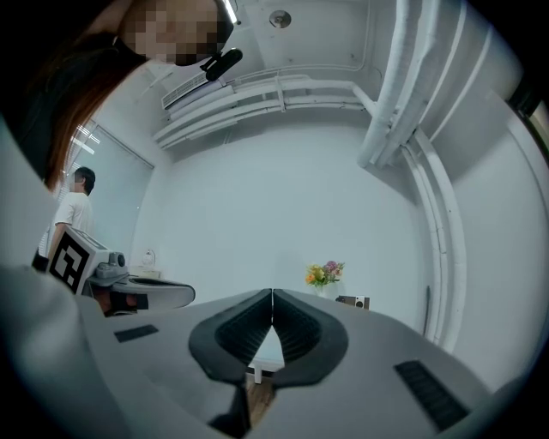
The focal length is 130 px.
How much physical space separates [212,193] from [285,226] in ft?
3.000

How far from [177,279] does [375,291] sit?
74.44 inches

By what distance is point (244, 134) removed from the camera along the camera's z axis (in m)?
1.556

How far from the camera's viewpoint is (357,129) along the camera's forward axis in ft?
4.016

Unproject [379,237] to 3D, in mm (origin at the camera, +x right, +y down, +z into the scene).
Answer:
(859, 120, 890)

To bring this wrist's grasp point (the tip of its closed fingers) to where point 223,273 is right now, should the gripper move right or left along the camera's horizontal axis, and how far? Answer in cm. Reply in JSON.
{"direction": "left", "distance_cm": 45.3}

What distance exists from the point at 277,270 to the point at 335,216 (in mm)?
650

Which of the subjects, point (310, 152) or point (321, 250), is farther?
point (310, 152)

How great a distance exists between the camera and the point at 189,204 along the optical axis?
1399 mm

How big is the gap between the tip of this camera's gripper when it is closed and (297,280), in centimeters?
94.1

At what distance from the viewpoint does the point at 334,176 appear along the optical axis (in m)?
1.117

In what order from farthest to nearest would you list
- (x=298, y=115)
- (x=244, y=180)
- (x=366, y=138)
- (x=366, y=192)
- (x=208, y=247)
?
(x=298, y=115) → (x=244, y=180) → (x=208, y=247) → (x=366, y=192) → (x=366, y=138)

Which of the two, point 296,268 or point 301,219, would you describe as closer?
point 296,268

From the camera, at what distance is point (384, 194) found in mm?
969

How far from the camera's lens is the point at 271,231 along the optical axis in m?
1.093

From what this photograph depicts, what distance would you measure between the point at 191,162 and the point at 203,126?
558 mm

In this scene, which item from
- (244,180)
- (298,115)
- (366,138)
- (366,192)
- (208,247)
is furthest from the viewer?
(298,115)

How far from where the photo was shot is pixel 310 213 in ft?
3.494

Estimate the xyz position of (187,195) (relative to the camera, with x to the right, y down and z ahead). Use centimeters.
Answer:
(-111.0, -33.8, 144.9)

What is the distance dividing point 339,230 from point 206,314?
1077 mm

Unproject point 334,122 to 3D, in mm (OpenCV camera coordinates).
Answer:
(765, -1278, 1318)

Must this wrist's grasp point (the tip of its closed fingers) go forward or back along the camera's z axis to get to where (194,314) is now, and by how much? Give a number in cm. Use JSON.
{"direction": "back", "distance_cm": 5.0}

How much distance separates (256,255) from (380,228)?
1.067m

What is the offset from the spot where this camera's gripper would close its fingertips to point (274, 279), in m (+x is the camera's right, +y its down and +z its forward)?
(0.001, 0.404, 0.871)

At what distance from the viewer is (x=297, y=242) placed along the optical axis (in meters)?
1.025

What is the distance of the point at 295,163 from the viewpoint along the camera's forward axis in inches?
48.84
